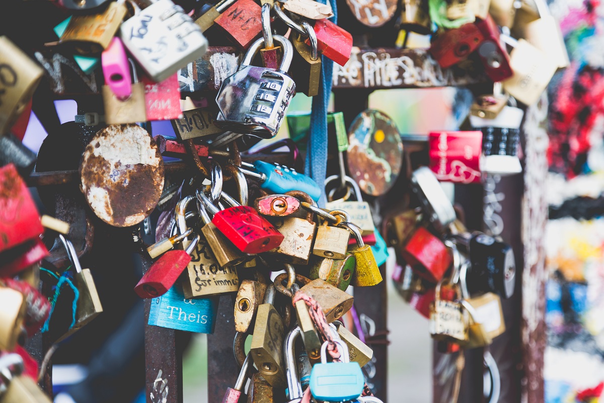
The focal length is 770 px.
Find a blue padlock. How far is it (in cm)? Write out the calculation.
Location: (281, 179)
Endpoints: (241, 165), (320, 191)
Apparent size = √((320 − 241)² + (191 − 165)²) = 83 px
Physical size ≈ 6.0 cm
Distance from the camera = focal length × physical size ÷ apparent size = 770 × 6.0 ÷ 83 = 55.7 cm
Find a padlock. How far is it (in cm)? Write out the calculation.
Location: (84, 290)
Endpoints: (61, 233), (85, 324)
Apparent size = √((85 − 61)² + (324 − 233)²) = 94 px
Physical size ≈ 6.0 cm
Distance from the camera = focal length × physical size ÷ apparent size = 770 × 6.0 ÷ 94 = 49.1 cm
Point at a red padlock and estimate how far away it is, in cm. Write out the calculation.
Location: (244, 226)
Endpoints: (197, 196), (277, 246)
Apparent size = √((277 − 197)² + (246 − 196)²) = 94 px
Physical size ≈ 6.1 cm
Distance from the camera = focal length × physical size ÷ apparent size = 770 × 6.1 ÷ 94 = 50.0 cm
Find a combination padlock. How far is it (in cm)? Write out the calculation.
Location: (257, 94)
Endpoints: (236, 132), (286, 39)
Apparent size = √((286 − 236)² + (132 − 39)²) = 106 px
Physical size ≈ 6.9 cm
Distance from the camera = focal length × physical size ÷ apparent size = 770 × 6.9 ÷ 106 = 50.1 cm
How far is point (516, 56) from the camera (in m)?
0.670
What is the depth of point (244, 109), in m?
0.497
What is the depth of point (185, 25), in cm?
45.6
